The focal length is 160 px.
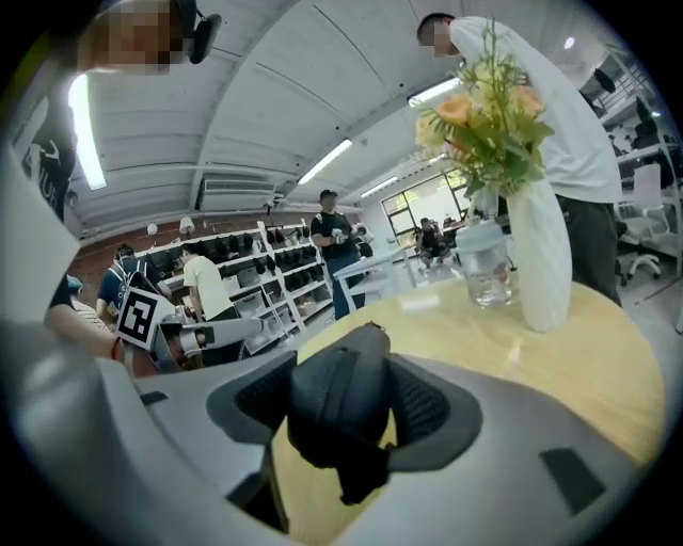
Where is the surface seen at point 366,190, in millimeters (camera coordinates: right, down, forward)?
(750, -2797, 4958)

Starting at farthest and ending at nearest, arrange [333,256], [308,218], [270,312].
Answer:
[308,218] > [270,312] > [333,256]

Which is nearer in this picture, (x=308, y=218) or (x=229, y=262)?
(x=229, y=262)

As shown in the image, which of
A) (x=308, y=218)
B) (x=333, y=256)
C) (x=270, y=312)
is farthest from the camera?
(x=308, y=218)

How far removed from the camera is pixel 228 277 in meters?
2.08

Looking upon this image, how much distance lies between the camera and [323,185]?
406.2 centimetres

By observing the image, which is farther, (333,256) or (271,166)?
(271,166)

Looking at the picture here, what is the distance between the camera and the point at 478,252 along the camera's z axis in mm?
236

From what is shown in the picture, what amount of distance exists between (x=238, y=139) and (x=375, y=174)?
3.61 meters

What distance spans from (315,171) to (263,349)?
322.7 cm

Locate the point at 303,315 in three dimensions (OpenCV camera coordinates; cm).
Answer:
(-78.9, 80.2, 302.7)

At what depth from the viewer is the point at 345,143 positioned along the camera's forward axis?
212.0 cm

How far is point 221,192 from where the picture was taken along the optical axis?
83.36 inches

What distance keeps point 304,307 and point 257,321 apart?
291.3 centimetres

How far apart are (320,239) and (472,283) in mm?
1671

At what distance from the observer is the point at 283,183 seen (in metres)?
3.17

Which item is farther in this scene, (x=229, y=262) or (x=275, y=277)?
(x=275, y=277)

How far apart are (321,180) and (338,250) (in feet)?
9.48

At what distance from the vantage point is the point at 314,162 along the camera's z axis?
2.83 metres

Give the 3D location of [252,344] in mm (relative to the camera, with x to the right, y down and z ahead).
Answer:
(-1395, 1080, 2135)

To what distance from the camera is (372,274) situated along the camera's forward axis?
199.1cm

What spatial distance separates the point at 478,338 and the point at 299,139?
124.76 inches

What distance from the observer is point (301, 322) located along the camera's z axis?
2.93 metres
